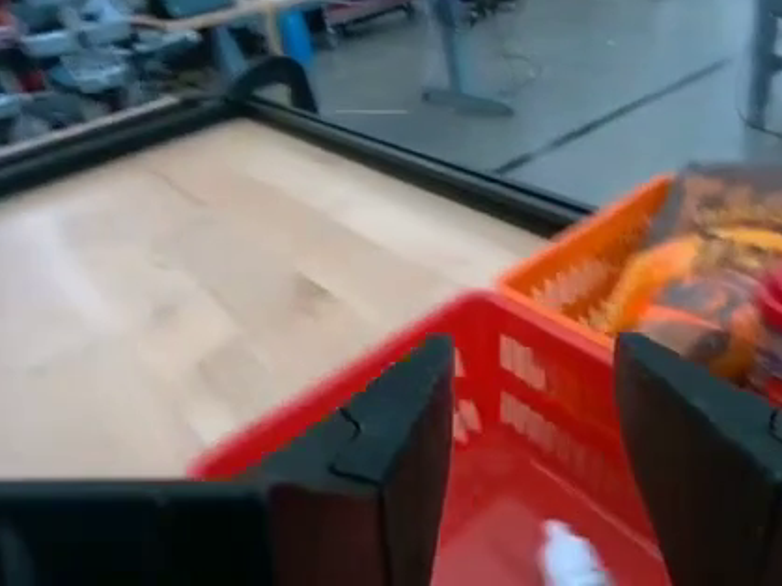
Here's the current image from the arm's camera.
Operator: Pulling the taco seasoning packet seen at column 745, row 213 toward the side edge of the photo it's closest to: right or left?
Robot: right
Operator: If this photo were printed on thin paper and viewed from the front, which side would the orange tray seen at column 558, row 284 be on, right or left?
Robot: right
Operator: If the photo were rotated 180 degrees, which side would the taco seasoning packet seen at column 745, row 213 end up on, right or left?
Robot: left
